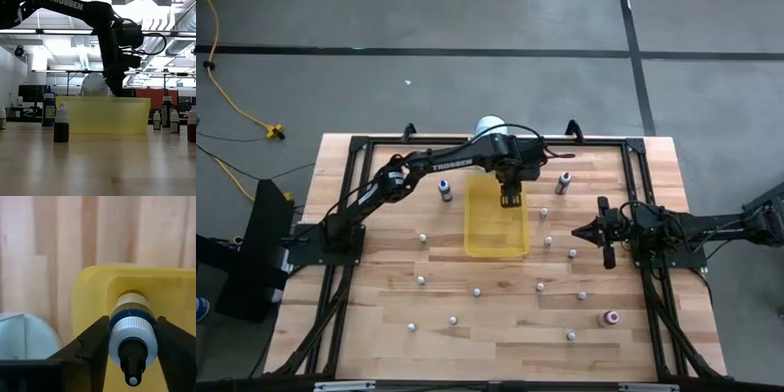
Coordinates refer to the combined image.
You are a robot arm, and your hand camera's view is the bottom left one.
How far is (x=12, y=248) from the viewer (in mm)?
222

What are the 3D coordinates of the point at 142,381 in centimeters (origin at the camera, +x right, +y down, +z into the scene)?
(5.2, 10.3, 20.2)

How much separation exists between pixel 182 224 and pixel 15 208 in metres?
0.186

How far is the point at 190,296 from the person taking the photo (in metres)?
0.170

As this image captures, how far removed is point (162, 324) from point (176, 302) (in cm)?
10.0

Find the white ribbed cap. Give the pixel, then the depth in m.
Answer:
(115, 331), 0.095 m

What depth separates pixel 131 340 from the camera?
3.53 inches

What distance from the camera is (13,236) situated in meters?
0.220

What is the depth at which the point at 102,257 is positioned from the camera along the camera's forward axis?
0.195 metres

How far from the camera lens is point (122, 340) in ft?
0.300

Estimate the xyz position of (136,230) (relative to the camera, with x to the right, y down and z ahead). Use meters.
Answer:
(0.040, -0.066, 0.180)

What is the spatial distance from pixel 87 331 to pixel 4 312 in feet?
0.626

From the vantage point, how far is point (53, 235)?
8.10 inches

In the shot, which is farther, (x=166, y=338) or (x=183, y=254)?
(x=183, y=254)

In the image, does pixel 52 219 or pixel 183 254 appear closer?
pixel 183 254

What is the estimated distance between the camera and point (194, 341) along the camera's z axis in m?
0.067

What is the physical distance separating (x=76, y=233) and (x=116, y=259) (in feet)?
0.170

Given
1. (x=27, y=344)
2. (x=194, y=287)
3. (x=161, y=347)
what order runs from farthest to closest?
(x=27, y=344), (x=194, y=287), (x=161, y=347)
